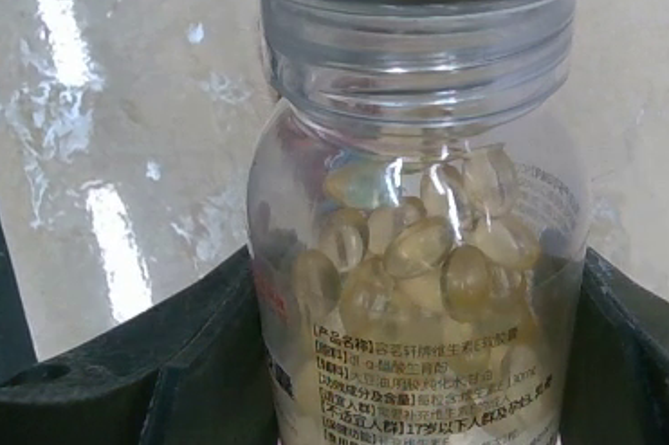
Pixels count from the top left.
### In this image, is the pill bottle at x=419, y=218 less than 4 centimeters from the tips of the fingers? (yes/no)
No.

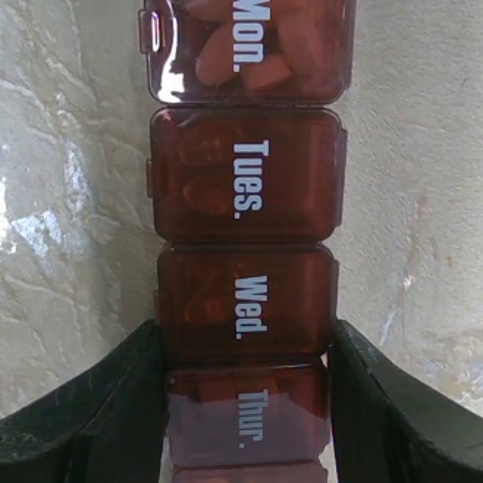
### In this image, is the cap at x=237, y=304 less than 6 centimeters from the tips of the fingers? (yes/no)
Yes.

